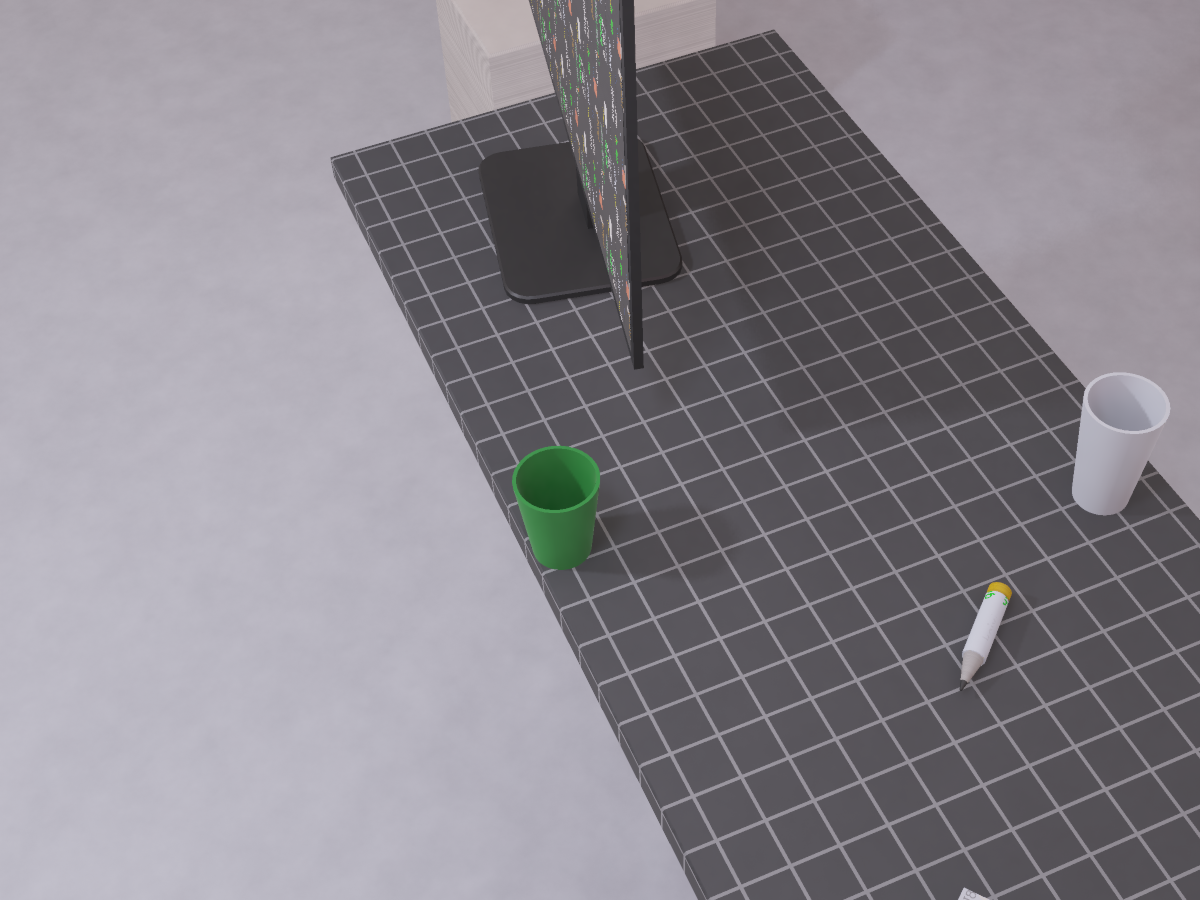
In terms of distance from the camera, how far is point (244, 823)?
6.362 ft

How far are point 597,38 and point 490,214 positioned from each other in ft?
1.333

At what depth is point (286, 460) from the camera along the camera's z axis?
231.0cm

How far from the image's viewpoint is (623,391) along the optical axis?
147.1 centimetres

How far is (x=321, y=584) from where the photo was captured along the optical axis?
216.5cm

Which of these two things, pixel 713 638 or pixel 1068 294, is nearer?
pixel 713 638

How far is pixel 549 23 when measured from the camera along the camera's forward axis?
1541 mm

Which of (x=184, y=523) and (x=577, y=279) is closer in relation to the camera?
(x=577, y=279)

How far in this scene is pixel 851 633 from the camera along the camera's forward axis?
4.237 feet

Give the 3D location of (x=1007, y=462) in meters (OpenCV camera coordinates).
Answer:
(0.342, 0.010, 1.400)

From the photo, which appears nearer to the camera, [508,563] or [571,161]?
[571,161]

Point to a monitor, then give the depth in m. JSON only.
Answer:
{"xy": [605, 155], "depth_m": 1.301}

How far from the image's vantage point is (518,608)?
6.981 ft

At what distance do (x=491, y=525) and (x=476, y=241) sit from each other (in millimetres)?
681

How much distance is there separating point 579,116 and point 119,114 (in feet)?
5.426

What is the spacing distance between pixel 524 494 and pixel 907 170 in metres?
1.535

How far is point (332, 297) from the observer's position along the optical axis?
2.524m

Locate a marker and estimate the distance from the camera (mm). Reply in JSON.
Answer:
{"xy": [984, 630], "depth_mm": 1267}

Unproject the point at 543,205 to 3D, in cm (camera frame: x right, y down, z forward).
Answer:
(-5.5, -23.8, 162.6)
